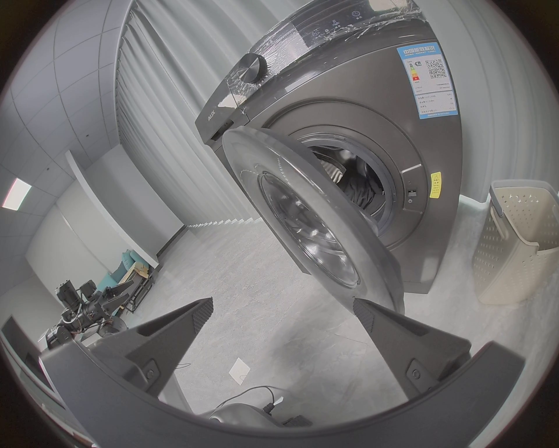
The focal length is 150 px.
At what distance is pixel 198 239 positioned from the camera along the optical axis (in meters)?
2.366

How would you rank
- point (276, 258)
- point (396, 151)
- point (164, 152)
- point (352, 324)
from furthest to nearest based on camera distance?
point (164, 152) → point (276, 258) → point (352, 324) → point (396, 151)

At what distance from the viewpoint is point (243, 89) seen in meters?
0.245

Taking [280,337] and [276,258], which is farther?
[276,258]

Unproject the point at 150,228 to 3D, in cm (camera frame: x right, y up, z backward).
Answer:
(-311.1, -10.8, -294.7)

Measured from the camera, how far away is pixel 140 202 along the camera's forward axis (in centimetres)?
274.2

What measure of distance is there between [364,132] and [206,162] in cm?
148.9

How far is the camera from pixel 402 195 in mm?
253

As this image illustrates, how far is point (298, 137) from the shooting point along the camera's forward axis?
29.3 centimetres

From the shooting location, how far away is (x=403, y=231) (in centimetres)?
30.3

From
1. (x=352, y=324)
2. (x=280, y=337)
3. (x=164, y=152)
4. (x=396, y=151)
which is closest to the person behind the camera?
(x=396, y=151)

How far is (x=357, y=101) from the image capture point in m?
0.182

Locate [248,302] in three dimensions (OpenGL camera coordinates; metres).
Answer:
(-0.192, -0.482, -0.857)

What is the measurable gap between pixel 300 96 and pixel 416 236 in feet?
1.298

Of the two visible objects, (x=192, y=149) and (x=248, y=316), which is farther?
(x=192, y=149)

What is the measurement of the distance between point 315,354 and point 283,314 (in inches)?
10.09

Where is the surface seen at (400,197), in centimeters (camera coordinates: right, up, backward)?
(25.1, 5.5, -25.9)

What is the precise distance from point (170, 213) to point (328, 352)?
4.290 m

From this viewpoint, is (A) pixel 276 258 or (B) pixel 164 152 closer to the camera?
(A) pixel 276 258

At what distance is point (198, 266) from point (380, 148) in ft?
6.261

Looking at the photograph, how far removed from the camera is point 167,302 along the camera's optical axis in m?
1.382

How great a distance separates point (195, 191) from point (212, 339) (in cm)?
184.0

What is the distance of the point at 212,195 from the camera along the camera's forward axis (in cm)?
175.5
